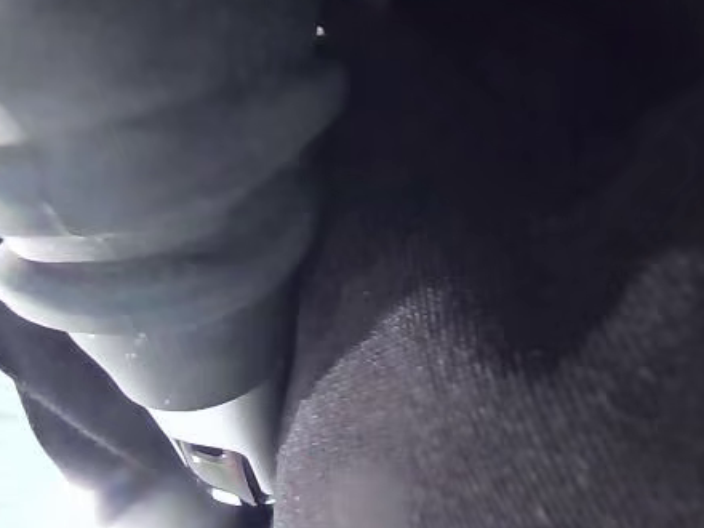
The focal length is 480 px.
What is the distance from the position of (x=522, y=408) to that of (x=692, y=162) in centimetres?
3.4

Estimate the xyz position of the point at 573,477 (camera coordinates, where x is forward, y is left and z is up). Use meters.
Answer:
(0.042, -0.020, -0.019)

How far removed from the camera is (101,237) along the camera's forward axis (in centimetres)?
5.8

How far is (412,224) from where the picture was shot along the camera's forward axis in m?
0.060

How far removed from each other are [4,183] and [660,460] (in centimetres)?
6.8

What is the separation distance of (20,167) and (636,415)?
64 millimetres

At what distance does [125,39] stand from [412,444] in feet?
0.161

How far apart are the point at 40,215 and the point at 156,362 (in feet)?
0.074

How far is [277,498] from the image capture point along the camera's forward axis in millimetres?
66

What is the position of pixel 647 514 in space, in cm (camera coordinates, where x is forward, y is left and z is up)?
(3.8, -2.4, -2.1)

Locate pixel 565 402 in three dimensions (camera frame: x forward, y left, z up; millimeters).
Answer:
(45, -20, -13)

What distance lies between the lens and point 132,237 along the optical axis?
0.057m

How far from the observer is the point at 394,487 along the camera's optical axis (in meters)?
0.051

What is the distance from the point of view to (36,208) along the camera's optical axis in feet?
0.177

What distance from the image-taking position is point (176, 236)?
5.7 centimetres

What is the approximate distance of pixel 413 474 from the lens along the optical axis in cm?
5.0

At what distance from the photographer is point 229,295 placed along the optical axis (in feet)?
0.201
